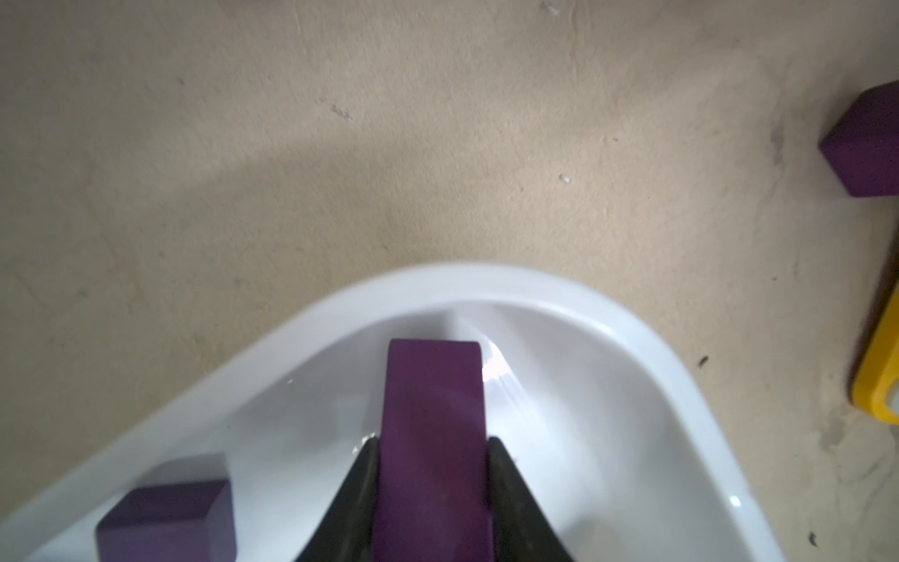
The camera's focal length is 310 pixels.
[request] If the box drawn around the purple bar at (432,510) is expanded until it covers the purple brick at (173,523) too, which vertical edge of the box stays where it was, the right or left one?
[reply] Right.
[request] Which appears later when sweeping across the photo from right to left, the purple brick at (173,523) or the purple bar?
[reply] The purple brick.
